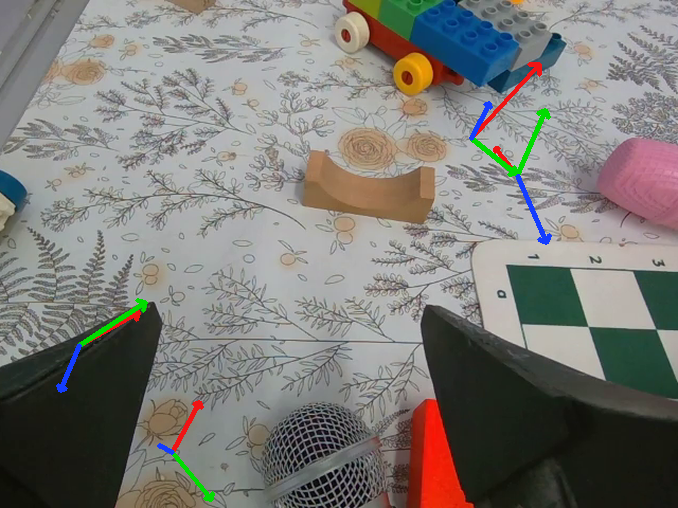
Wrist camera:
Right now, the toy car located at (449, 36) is 24.7 cm from the gripper tips.
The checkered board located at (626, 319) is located 21.0 cm from the end effector's fingertips.
